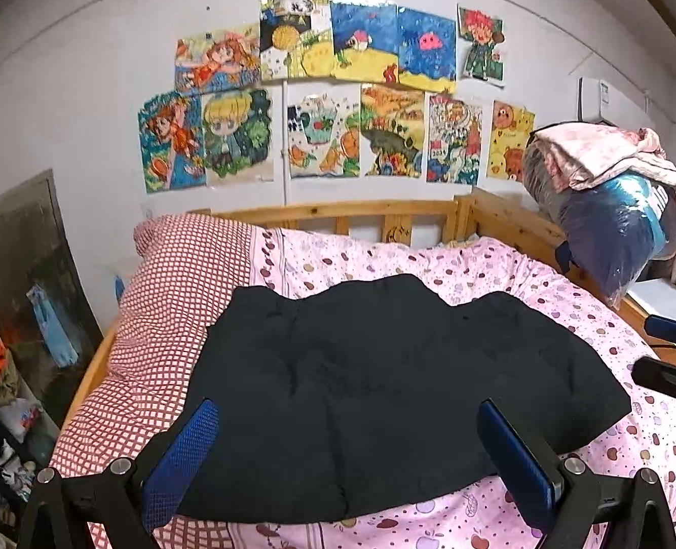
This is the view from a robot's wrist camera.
distance camera pixel <465, 355>
[mm] Reply in plain English.
Answer:
Roughly 285 millimetres from the viewpoint.
The black garment at <378, 379> is how far from the camera (mm)? Reply in plain English.
Answer:
Its depth is about 261 millimetres.
What's the depth to pixel <604, 262> (mm)? Reply in plain English.
Answer:
The depth is 519 millimetres.
Tell me how far into the scene pixel <278, 465> sits, measured from the camera. [mm] Reply in plain English.
Answer:
198 millimetres or so.
distance the black garment at <378, 379> and pixel <278, 465>
[mm] Reply in plain English.
Answer:
Close to 114 millimetres.
